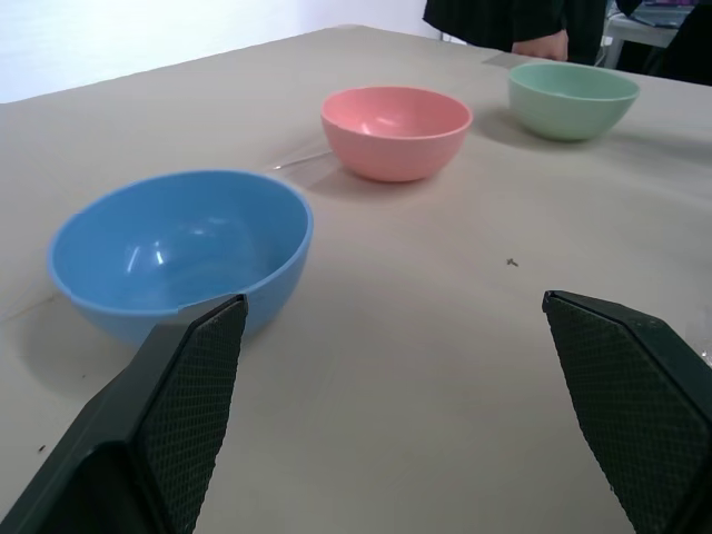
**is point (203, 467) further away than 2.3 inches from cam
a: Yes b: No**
a

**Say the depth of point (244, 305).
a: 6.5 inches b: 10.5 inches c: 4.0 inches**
c

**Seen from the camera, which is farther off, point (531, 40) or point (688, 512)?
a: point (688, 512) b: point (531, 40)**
b

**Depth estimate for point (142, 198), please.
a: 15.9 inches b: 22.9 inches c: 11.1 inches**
c

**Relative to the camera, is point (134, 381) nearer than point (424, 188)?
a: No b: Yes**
b

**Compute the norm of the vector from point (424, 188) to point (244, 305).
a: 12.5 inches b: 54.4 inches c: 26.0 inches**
a

